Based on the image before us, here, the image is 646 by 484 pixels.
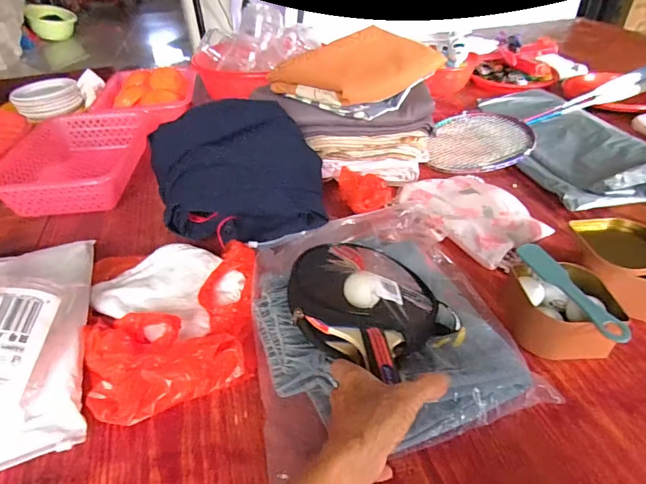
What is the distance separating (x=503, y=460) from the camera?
0.41 meters

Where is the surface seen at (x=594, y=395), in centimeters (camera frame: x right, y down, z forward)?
(28.8, 16.3, 45.6)

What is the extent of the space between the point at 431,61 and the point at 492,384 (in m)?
0.59

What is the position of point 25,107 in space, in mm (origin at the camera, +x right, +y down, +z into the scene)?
(-734, -332, 1062)

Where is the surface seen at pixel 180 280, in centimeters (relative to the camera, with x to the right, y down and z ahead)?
(-18.9, 5.0, 56.8)

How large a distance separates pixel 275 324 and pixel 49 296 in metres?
0.24

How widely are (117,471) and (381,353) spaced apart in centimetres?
27.1

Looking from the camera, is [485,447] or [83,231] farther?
[83,231]

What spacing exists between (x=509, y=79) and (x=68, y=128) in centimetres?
107.0

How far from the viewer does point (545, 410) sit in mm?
443

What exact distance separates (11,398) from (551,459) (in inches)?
20.42

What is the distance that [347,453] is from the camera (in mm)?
272

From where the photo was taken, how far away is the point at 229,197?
64.3 centimetres

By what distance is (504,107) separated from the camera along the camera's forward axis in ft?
3.19

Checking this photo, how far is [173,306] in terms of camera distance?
0.53 metres

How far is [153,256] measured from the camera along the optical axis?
610 millimetres

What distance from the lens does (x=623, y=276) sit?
1.698 feet

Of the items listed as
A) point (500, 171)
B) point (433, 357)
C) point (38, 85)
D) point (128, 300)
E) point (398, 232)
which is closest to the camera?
point (433, 357)

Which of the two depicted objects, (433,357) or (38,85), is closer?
(433,357)

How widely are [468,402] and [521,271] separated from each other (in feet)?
0.65

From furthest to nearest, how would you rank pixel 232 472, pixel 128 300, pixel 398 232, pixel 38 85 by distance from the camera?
pixel 38 85 → pixel 398 232 → pixel 128 300 → pixel 232 472

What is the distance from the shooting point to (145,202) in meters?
0.78

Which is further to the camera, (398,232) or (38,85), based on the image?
(38,85)
